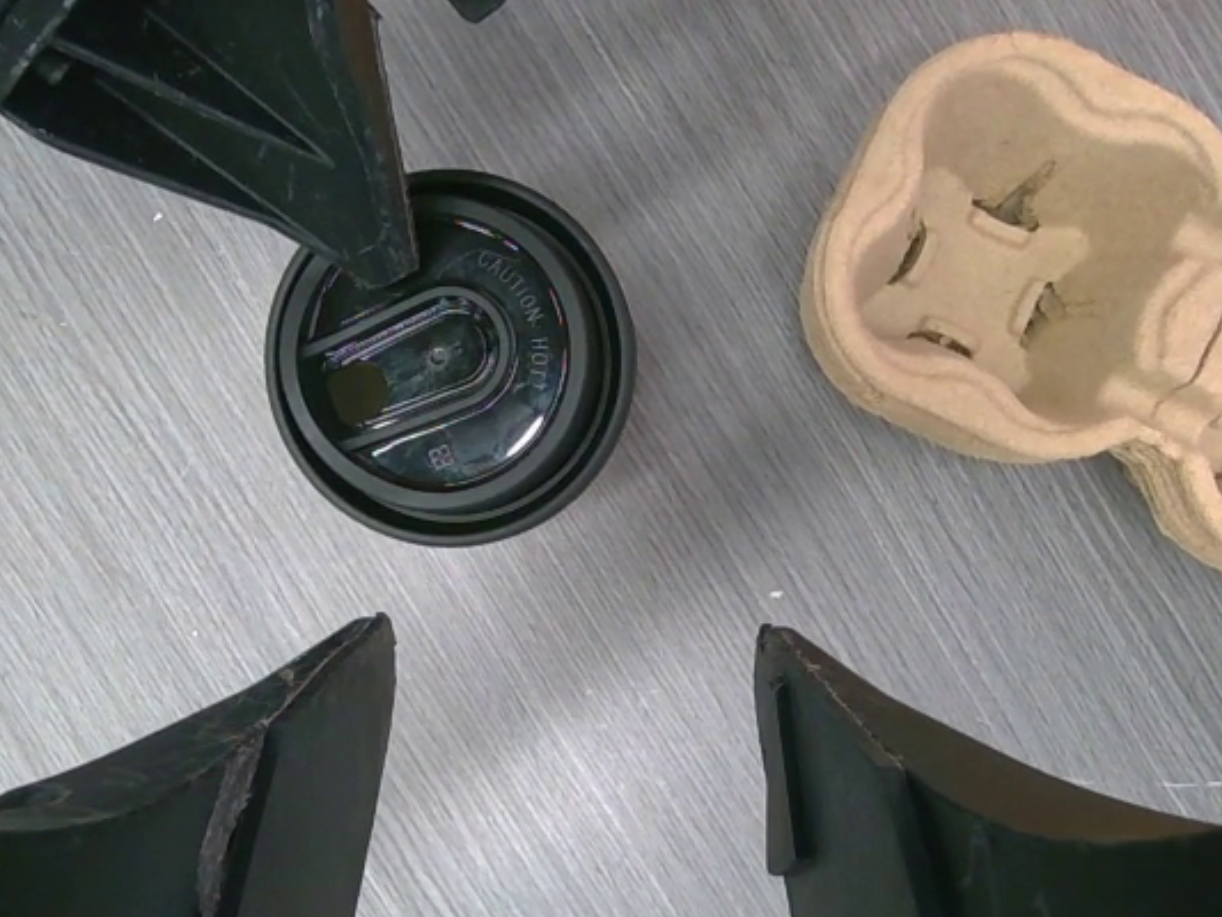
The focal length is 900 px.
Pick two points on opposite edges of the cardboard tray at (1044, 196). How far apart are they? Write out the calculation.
True span ≈ 10.1 cm
Edge pixels: (1048, 462), (1207, 117)
Span in pixels = √((1207 − 1048)² + (462 − 117)²) = 380 px
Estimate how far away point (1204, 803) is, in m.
0.315
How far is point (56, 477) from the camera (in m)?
0.313
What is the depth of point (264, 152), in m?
0.164
